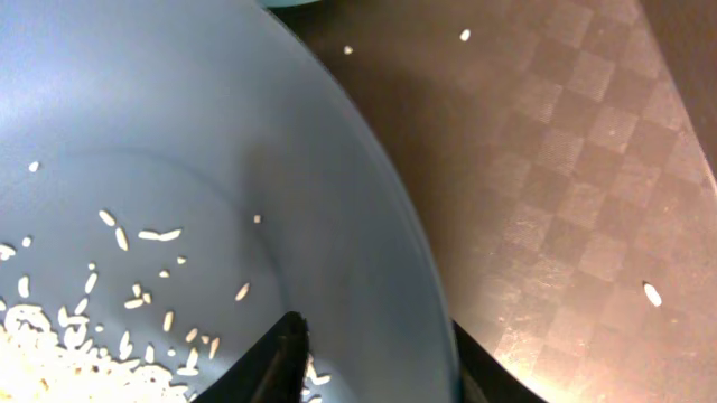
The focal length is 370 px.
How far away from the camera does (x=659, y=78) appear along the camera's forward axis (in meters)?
0.11

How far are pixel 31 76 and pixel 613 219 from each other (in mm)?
178

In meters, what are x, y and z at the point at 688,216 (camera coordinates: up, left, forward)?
(-0.004, -0.099, 0.109)

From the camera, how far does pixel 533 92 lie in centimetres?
11.2

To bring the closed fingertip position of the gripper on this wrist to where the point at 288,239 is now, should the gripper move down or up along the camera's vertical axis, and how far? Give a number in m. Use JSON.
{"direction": "up", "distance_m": 0.023}

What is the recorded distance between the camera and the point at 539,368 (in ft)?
0.37

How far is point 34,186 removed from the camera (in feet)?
0.38

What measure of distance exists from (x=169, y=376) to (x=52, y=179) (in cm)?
7.3

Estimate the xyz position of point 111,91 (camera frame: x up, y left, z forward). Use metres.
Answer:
(0.033, 0.073, 0.105)

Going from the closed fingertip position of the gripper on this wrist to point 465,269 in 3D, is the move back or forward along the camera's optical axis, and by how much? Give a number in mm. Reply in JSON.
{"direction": "forward", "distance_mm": 18}

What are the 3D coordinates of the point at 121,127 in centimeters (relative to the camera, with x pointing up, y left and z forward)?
(2.3, 7.4, 11.0)

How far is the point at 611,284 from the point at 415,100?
83 millimetres

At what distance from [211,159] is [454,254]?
7.9 centimetres

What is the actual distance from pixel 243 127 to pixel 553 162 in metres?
0.09

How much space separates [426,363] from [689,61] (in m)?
0.12

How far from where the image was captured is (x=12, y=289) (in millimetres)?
117

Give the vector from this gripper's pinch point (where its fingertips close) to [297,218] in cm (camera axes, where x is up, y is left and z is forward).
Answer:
(2.9, 1.7, 0.7)

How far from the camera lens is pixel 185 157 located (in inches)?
4.34

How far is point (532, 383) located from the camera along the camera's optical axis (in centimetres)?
11.2

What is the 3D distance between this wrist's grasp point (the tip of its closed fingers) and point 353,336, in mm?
4

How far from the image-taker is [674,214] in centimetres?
11.0

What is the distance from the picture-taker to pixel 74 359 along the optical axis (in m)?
0.12
